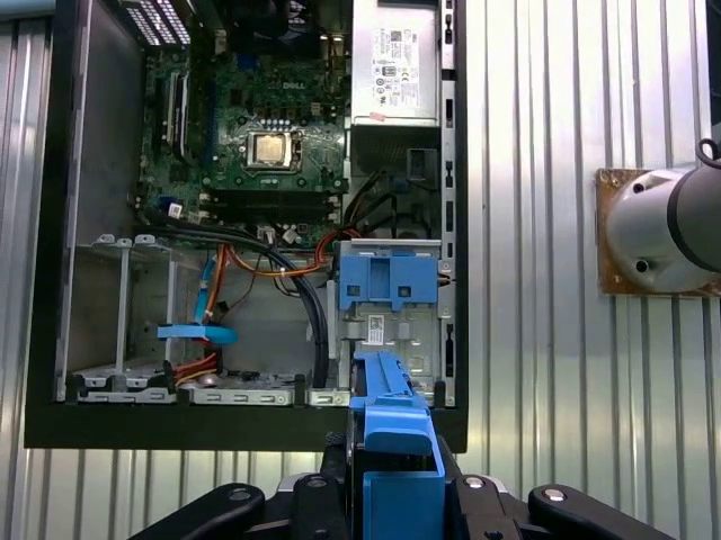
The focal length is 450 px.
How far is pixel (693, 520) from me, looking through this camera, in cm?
53.2
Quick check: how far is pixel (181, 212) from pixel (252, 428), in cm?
23.5
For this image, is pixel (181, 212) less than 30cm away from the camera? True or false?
false
